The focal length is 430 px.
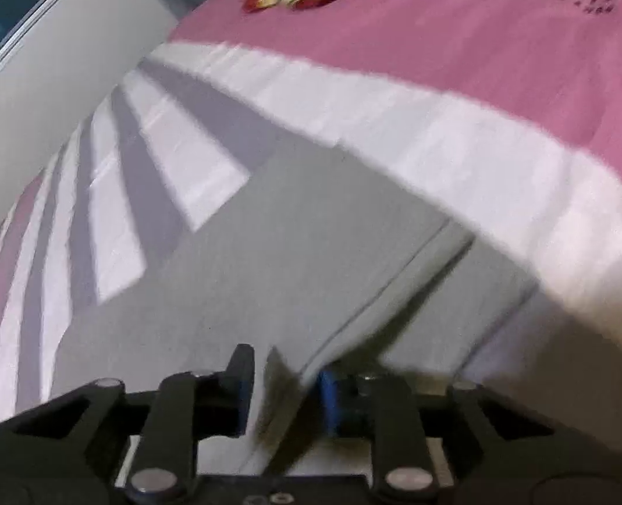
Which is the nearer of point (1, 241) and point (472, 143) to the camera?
point (472, 143)

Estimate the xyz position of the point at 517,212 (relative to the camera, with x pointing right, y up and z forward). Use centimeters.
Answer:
(8.6, 1.7, 16.5)

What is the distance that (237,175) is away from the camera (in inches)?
12.32

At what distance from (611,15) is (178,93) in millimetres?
523

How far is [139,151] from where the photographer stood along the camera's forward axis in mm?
490

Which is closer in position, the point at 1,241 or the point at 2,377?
the point at 2,377

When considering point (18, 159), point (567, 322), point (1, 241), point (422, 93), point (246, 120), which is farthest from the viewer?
point (18, 159)

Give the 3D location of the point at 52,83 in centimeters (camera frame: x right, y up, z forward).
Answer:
(-107.3, 72.2, 147.0)

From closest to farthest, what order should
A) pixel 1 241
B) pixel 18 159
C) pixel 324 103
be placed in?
pixel 324 103
pixel 1 241
pixel 18 159

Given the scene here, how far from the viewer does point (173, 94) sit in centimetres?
56.0

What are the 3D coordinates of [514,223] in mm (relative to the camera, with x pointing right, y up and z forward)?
(83, 12, 163)

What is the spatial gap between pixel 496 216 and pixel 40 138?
1.900 meters

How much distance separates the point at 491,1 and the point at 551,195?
0.215 meters

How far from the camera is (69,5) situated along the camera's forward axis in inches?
53.99

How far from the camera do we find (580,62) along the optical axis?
0.628ft

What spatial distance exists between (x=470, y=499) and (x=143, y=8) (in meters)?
1.963

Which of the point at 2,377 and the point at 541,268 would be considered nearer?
the point at 541,268

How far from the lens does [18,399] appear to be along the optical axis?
0.319m

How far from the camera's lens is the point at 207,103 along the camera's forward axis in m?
0.445

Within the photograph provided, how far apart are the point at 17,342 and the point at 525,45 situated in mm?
548

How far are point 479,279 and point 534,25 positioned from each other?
0.206 meters

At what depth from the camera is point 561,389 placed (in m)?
0.117

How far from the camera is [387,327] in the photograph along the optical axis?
14.9cm
